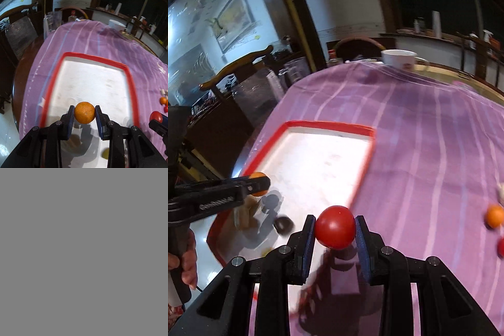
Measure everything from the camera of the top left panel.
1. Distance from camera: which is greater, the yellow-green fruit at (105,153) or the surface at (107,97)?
The surface at (107,97).
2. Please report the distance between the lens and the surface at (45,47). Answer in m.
0.22 m.
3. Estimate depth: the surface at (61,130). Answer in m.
0.07 m.
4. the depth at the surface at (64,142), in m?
0.12 m.
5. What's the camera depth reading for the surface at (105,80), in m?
0.21 m.
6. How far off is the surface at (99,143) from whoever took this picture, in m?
0.13 m.
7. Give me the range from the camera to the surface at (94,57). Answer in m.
0.22 m.
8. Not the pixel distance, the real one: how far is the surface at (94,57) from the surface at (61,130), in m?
0.20 m.
